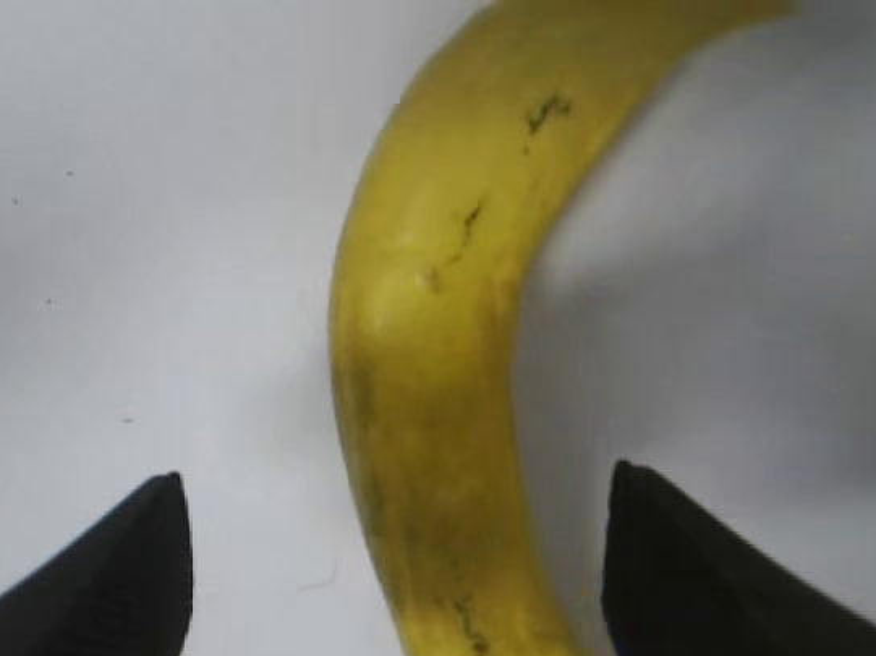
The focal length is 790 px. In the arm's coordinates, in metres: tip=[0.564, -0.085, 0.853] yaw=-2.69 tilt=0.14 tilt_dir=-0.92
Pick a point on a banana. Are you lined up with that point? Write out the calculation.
Banana: pixel (431, 373)
Going straight down, the gripper lands at: (396, 483)
Offset right in the picture ≈ 0.005 m
Offset up in the picture ≈ 0.020 m
Picture right, in the arm's axes = (cos(yaw), sin(yaw)) = (cos(-2.69), sin(-2.69)) = (-0.900, -0.436)
Picture up, in the arm's axes = (-sin(yaw), cos(yaw)) = (0.436, -0.900)
Move = offset right * picture right + offset up * picture up = 0.005 * (-0.900, -0.436) + 0.020 * (0.436, -0.900) = (0.004, -0.020) m
Target = tip + move = (0.564, -0.085) + (0.004, -0.020) = (0.568, -0.105) m
Length of the move = sqrt(0.004^2 + (-0.020)^2) = 0.02040 m
Lined up (within 0.02 m)? 0.02040 >= 0.02, so no
